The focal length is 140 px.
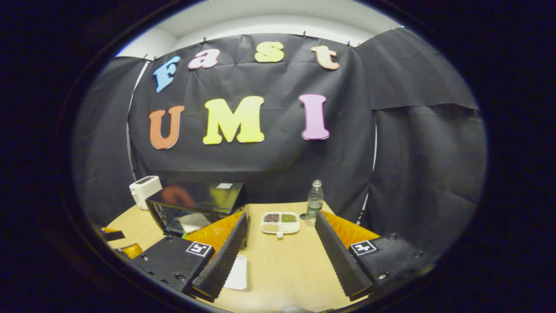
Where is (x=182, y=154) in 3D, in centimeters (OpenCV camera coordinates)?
(-54.5, -2.7, 64.7)

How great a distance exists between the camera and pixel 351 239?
0.259 feet

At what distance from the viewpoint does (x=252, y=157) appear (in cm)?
72.7

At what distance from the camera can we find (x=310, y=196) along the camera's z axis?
1.592 ft

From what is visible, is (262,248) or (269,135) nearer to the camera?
(262,248)

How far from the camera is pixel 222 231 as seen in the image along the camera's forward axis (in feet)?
0.327

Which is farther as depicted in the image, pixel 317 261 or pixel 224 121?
pixel 224 121

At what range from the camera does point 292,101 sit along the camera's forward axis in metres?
0.701

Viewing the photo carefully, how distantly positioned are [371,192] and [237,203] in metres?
0.847

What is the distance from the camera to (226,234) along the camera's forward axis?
97 millimetres

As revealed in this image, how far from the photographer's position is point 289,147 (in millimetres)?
721

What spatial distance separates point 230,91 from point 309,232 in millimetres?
873

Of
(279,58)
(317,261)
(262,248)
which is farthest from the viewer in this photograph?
(279,58)

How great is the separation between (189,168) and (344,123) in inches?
36.67

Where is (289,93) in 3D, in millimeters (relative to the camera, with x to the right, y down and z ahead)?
(57, -408, 691)

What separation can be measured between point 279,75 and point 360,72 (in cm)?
58.7

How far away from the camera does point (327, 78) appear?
678 mm

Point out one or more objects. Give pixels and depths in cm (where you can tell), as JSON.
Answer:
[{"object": "water bottle", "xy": [315, 204]}, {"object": "oven", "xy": [195, 204], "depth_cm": 33.7}]
